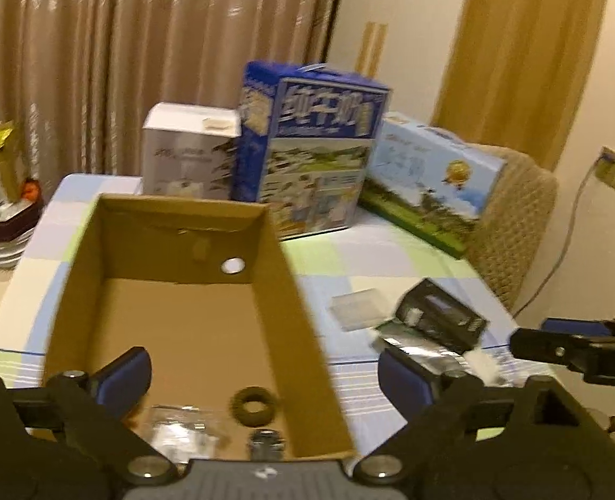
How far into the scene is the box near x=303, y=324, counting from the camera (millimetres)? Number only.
349

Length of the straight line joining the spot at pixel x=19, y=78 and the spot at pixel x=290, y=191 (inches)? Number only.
54.8

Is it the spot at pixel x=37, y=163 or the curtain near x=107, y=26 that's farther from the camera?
spot at pixel x=37, y=163

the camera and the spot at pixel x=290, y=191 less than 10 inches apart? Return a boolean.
false

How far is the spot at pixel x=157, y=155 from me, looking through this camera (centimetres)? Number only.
51.9

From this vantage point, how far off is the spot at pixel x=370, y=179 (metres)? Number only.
0.822

